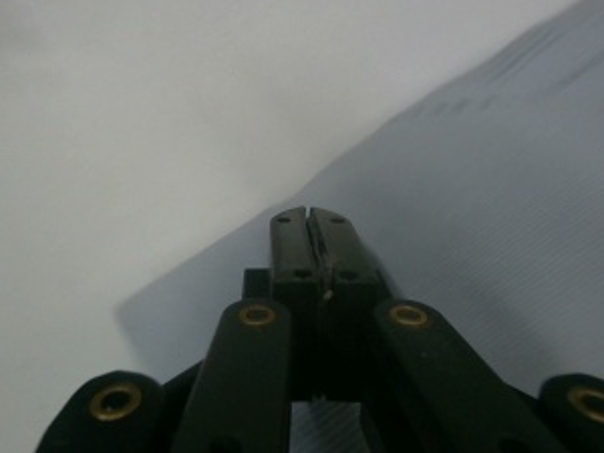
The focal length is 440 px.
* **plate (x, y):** not in view
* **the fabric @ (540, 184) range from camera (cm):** 16.0
